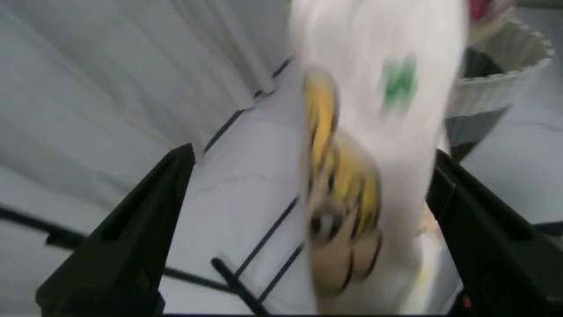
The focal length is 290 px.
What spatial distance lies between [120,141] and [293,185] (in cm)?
76.6

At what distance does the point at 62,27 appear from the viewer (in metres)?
0.911

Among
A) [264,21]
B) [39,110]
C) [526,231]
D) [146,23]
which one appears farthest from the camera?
[264,21]

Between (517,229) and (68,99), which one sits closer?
(517,229)

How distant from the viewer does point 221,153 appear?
146.6 cm

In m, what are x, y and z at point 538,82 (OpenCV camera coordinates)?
(0.983, -0.296, 1.066)

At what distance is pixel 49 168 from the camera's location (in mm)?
1063

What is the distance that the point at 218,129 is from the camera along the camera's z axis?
5.018 ft

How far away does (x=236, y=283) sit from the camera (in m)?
1.072

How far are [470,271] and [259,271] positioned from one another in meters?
1.025

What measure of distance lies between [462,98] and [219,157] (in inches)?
42.54

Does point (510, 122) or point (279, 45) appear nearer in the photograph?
point (510, 122)

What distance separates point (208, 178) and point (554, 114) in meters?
1.402

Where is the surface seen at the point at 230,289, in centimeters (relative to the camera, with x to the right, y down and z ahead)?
(-16.8, 44.1, 97.3)

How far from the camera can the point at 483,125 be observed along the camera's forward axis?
813 mm

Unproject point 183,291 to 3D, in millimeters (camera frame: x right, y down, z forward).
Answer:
(-389, 531, 1154)

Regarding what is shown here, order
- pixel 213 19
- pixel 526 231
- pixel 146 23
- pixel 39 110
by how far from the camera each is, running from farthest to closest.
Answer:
pixel 213 19 > pixel 146 23 > pixel 39 110 > pixel 526 231

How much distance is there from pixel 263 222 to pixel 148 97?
72.7cm

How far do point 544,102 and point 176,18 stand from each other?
1.429 metres

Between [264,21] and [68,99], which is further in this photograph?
[264,21]

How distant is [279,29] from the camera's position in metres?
1.506

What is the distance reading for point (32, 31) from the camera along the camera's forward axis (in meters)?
0.863

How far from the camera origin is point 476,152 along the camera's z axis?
1.015m
